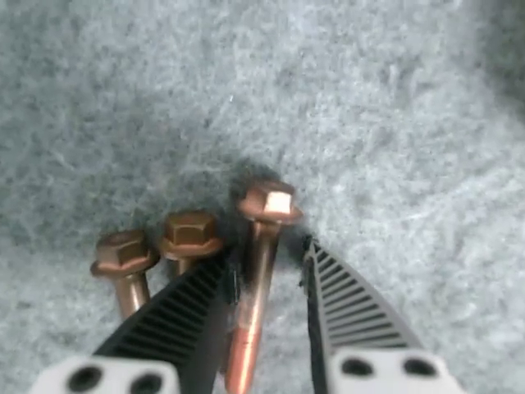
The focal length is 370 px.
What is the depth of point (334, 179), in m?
0.115
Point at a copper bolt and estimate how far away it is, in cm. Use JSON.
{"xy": [125, 256], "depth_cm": 10.8}
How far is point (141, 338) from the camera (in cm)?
8.5
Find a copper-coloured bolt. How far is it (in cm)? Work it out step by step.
Position in the image: (190, 240)
Edge pixels: (160, 253), (214, 220)
Apparent span = sqrt((214 - 160)^2 + (253 - 220)^2) = 63 px
Physical span: about 1.8 cm
Depth = focal length * physical span / apparent span = 370 * 1.8 / 63 = 10.6 cm
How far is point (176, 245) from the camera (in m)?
0.107
